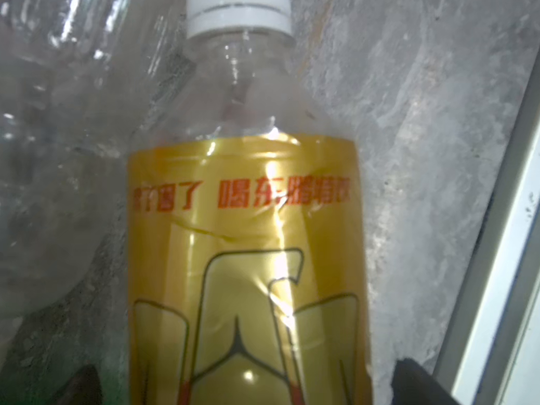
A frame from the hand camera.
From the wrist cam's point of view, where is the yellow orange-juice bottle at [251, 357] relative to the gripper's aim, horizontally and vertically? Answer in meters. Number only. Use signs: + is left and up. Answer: -0.002, 0.027
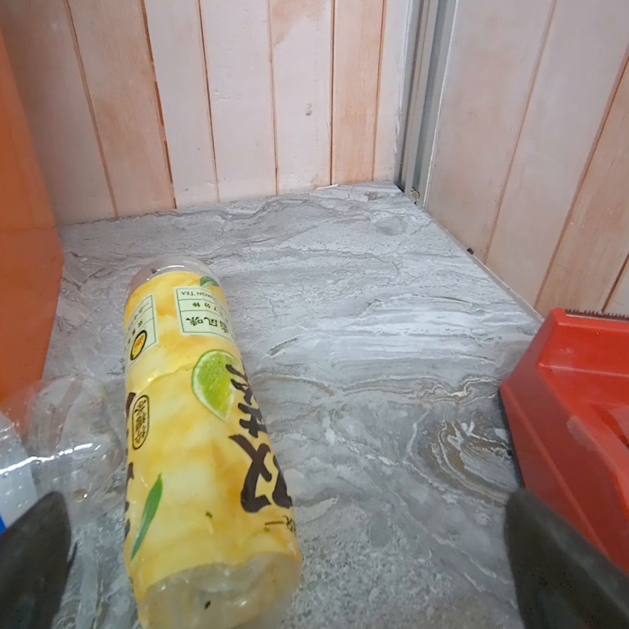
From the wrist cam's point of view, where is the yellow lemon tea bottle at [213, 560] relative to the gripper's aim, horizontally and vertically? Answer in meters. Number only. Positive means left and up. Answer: 0.020, -0.050
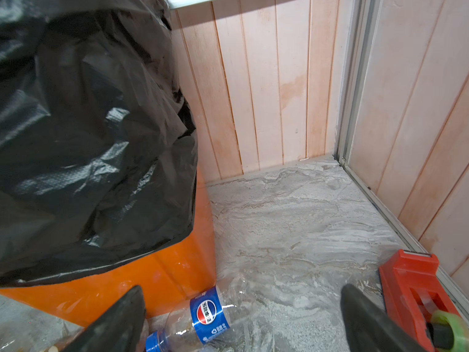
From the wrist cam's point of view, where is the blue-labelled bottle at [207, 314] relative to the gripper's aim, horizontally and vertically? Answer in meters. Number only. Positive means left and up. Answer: 0.042, -0.190
